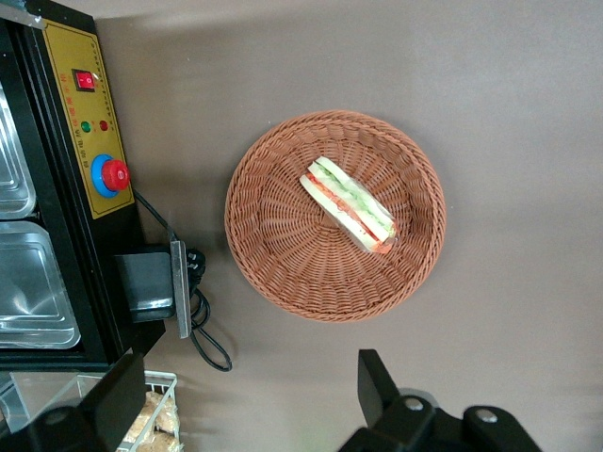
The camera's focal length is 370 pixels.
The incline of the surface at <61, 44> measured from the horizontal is 86 deg.
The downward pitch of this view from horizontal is 72 deg.
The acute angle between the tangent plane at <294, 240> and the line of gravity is 86 deg.
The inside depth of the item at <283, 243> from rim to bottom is 0.05 metres.
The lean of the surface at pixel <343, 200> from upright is 49 deg.
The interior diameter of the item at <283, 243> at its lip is 0.27 metres.
